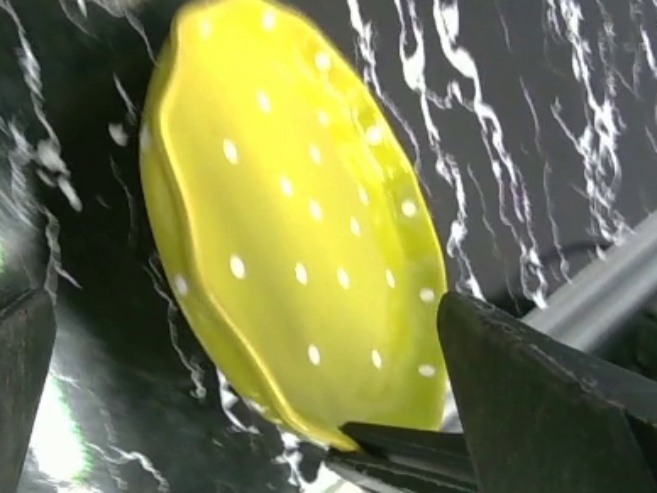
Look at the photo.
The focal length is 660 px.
The depth of pixel column 579, row 331 is 49 cm.
Between pixel column 590, row 480 and pixel column 398, row 17, the one lying at greater depth is pixel column 398, row 17.
Compared with pixel column 454, row 478, pixel column 160, row 300 is farther from the lens by 8 cm.
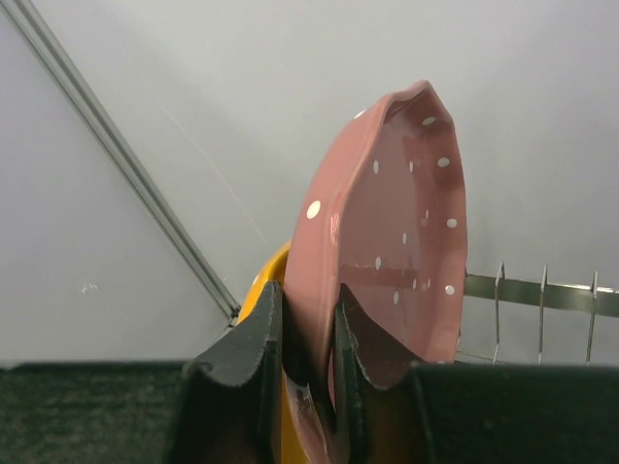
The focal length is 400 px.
The depth of pixel column 166, row 137 is 63 cm.
Between pixel column 487, row 210 and pixel column 94, row 296, the one lying at greater depth is pixel column 94, row 296.
Compared with pixel column 409, row 104, pixel column 557, row 78 is farther from the lens by 13 cm.
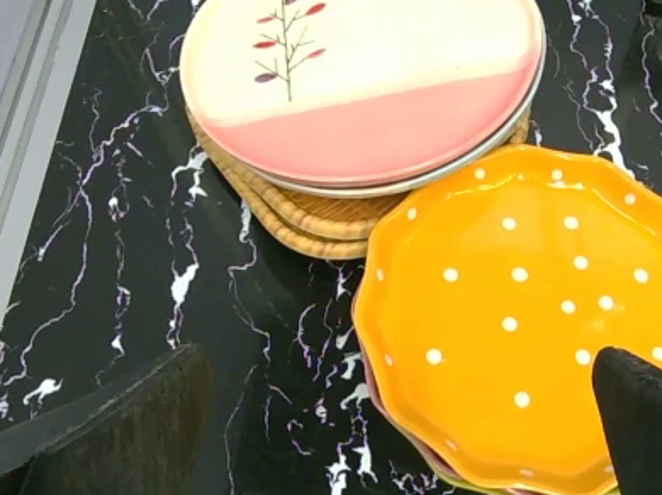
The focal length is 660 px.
The depth of pixel column 230, row 22 is 42 cm.
Between pixel column 440, row 494 and pixel column 165, row 380, the one lying at greater depth is pixel column 440, row 494.
Compared with pixel column 189, row 365, pixel column 537, row 63 is farther from the lens by 22 cm.
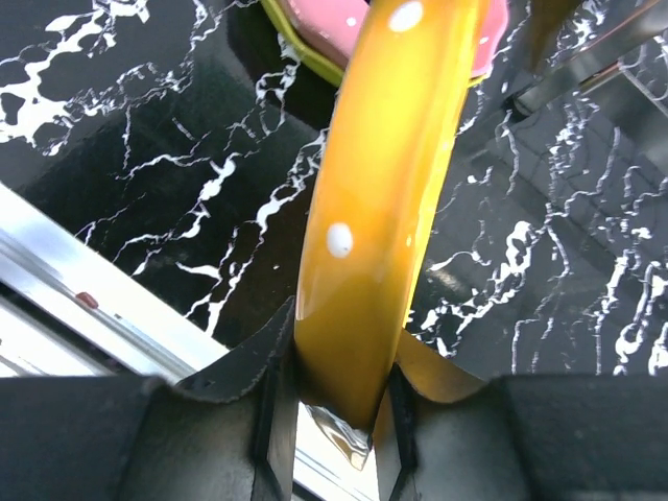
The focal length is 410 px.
The depth of pixel column 339, row 320 is 9 cm.
Between pixel column 341, row 47 and pixel column 583, row 126, the one lying at greater depth is pixel column 583, row 126.
Compared with pixel column 346, row 39, pixel column 514, row 223 is farther from the lens by 6 cm.
